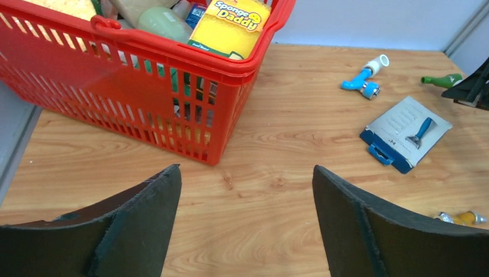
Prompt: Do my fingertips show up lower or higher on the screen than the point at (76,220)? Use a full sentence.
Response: In the photo, the fingertips appear higher than the point at (76,220).

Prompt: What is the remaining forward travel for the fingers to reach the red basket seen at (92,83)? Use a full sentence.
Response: Along the gripper's pointing direction, the red basket seen at (92,83) lies ahead of the fingertips by 7 in.

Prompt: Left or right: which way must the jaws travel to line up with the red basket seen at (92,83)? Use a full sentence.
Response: To center on the red basket seen at (92,83), the arm must translate left.

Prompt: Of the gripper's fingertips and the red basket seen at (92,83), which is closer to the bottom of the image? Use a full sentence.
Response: The gripper's fingertips are nearer the bottom of the image than the red basket seen at (92,83).

